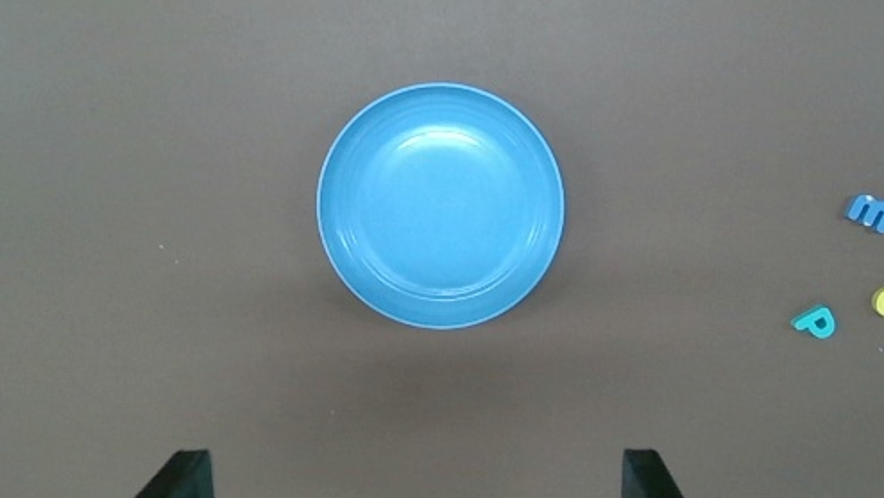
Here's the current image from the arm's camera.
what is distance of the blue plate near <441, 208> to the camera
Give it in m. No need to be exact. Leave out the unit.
0.57

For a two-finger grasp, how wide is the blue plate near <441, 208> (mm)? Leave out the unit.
197

